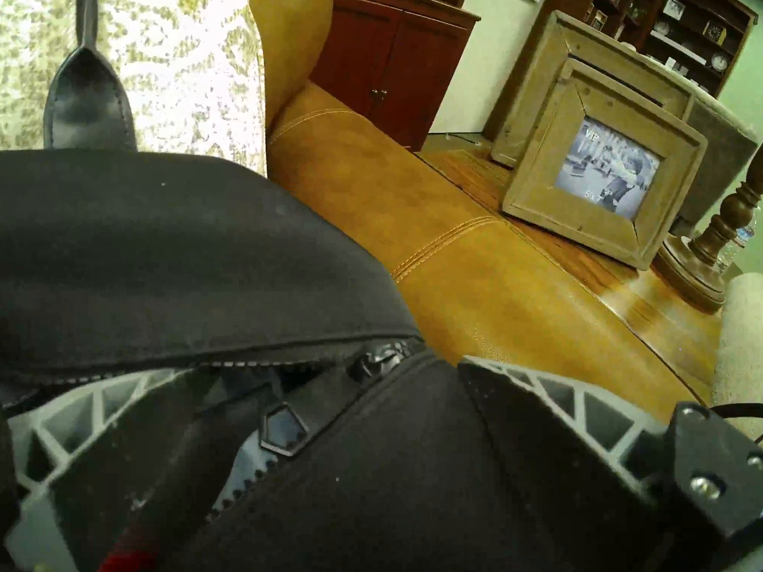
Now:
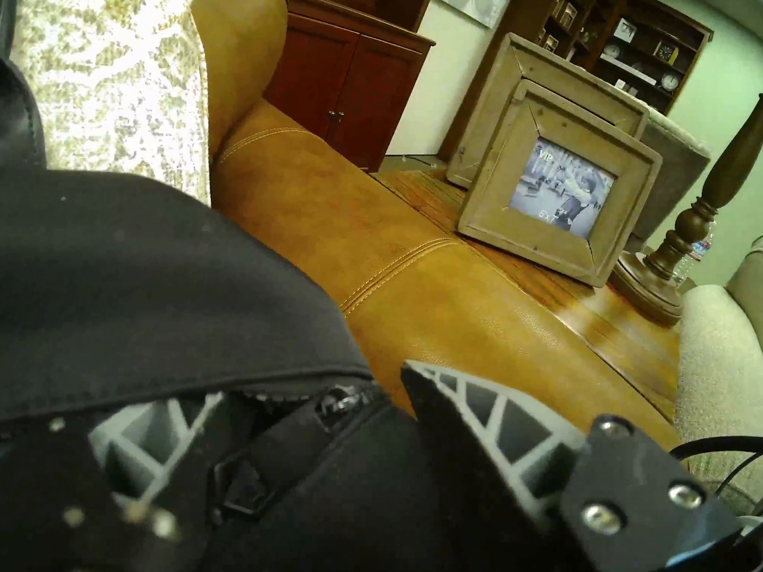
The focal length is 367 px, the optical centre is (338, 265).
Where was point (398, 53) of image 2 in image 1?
[442, 29]
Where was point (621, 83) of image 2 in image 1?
[672, 61]
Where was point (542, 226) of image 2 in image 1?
[587, 206]
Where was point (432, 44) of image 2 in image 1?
[477, 19]
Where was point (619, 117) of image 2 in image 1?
[666, 98]
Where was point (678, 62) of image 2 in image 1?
[727, 43]
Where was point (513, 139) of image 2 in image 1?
[559, 119]
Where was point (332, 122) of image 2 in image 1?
[374, 100]
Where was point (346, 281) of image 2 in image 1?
[391, 256]
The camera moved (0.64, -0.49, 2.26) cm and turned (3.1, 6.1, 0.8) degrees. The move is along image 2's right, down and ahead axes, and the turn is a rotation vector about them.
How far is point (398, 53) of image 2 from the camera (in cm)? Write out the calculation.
Same point in image 1: (442, 29)
Lens distortion: too large to triangulate
Depth by eye ≈ 154.0 cm
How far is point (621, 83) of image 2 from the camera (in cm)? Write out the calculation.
Same point in image 1: (672, 61)
Lens distortion: too large to triangulate
Depth by eye ≈ 325.3 cm
